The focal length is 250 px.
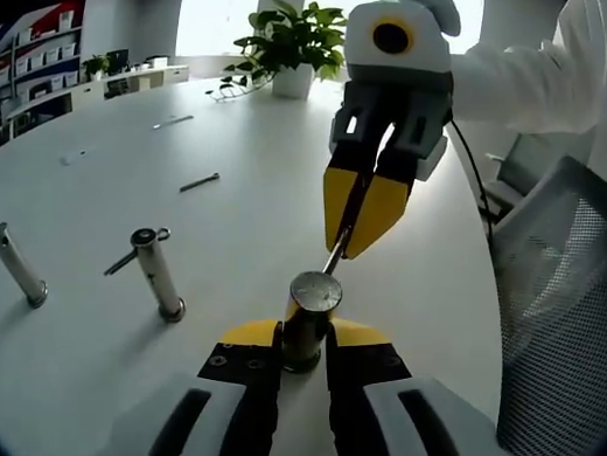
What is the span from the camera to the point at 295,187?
27.6 centimetres

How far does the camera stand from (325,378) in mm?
121

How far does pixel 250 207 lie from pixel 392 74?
0.171 meters

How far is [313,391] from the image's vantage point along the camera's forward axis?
0.375 feet

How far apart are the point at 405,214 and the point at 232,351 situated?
0.244 meters

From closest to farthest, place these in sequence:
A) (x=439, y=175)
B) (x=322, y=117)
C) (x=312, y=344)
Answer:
(x=312, y=344) < (x=439, y=175) < (x=322, y=117)

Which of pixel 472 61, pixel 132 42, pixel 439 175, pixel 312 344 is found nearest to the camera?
pixel 312 344

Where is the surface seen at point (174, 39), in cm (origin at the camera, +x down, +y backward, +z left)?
(-307.7, -278.1, 213.5)

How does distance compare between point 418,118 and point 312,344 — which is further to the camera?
point 418,118

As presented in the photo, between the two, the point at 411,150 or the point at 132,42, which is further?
the point at 132,42

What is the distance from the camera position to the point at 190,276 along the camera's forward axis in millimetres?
160

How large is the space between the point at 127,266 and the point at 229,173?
165mm

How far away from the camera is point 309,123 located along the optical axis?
51.0 cm

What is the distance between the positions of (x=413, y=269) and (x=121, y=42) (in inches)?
226.75

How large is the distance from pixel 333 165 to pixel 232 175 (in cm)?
16.7

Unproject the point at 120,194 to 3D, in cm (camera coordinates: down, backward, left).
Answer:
(-3.3, -21.5, 19.9)

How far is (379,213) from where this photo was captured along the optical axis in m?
0.130

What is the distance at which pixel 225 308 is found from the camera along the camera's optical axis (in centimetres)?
14.7

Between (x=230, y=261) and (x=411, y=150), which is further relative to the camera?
(x=230, y=261)

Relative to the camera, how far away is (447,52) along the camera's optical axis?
4.24 inches

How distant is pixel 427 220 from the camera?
0.269 meters

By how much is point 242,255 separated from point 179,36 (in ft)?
14.587

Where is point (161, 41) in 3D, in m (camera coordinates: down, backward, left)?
(-3.231, -2.884, 2.500)
